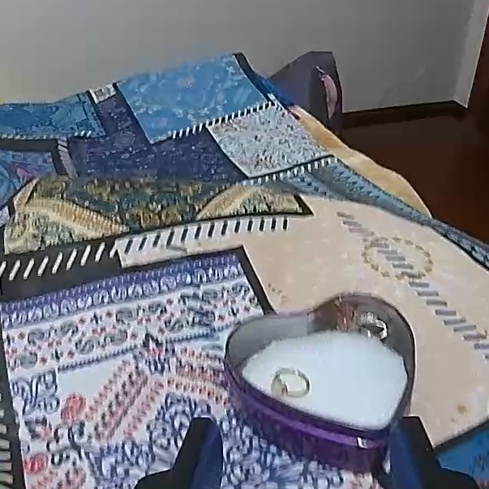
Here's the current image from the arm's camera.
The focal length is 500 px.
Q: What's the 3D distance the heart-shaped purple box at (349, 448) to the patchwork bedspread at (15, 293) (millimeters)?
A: 222
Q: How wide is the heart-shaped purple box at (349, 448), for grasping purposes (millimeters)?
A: 96
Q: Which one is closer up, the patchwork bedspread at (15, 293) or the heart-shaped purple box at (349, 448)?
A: heart-shaped purple box
